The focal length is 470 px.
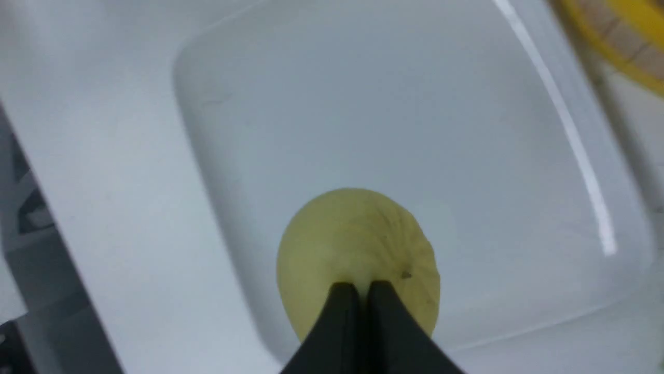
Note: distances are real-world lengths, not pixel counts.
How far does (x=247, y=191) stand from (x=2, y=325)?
0.240 meters

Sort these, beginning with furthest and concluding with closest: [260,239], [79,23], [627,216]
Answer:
[79,23]
[260,239]
[627,216]

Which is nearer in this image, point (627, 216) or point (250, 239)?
point (627, 216)

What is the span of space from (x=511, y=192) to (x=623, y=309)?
3.53 inches

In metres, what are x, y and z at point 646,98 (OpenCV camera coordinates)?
(0.173, -0.055, 0.268)

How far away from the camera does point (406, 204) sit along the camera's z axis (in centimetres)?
29.8

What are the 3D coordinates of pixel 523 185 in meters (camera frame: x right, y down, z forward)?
(0.107, -0.006, 0.279)

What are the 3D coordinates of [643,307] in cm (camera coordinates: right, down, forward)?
(17.0, 6.3, 26.7)

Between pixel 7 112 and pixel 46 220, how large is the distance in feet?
0.310

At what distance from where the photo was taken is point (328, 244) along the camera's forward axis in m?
0.122

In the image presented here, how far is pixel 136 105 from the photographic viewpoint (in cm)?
34.9

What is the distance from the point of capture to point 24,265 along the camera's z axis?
0.373m

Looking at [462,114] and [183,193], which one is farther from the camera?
[183,193]

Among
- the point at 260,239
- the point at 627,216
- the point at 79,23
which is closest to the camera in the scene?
the point at 627,216

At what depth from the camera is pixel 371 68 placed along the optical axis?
30.7 centimetres

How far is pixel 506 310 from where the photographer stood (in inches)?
10.98

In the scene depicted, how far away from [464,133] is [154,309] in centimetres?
24.8

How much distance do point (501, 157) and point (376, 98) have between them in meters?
0.086

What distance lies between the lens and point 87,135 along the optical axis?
0.358m

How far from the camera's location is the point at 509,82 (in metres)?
0.282

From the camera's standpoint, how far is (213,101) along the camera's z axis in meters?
0.332

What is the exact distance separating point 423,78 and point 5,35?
1.108 ft
